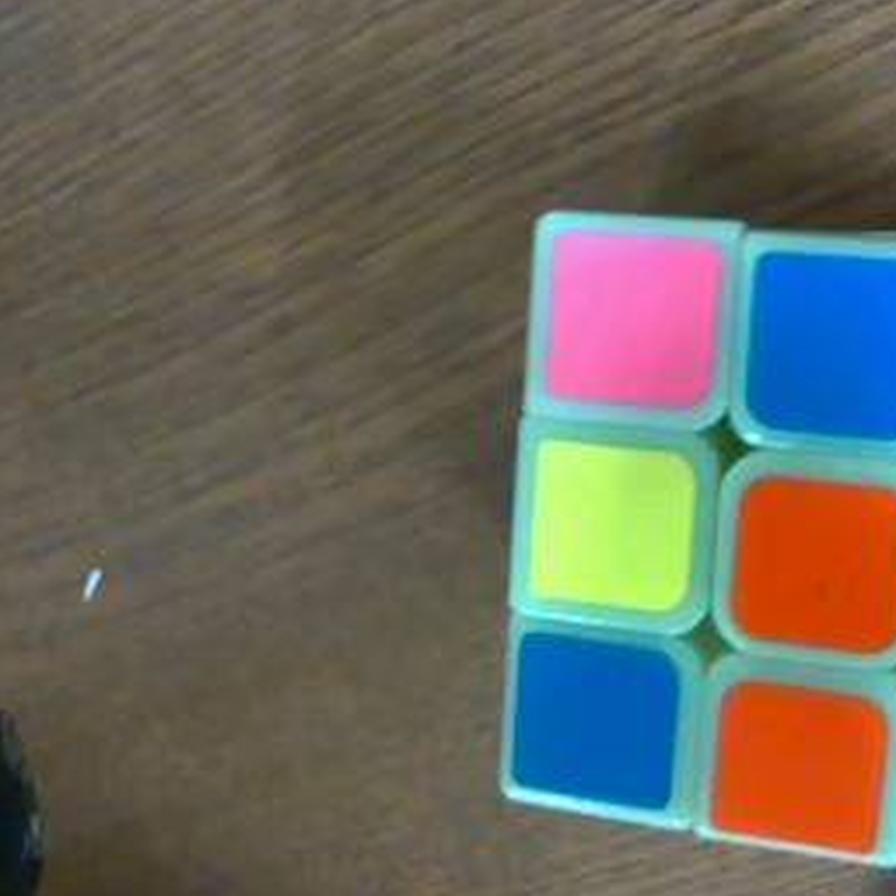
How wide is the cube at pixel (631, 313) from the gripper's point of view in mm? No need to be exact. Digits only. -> 18
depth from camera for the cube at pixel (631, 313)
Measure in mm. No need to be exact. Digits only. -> 101
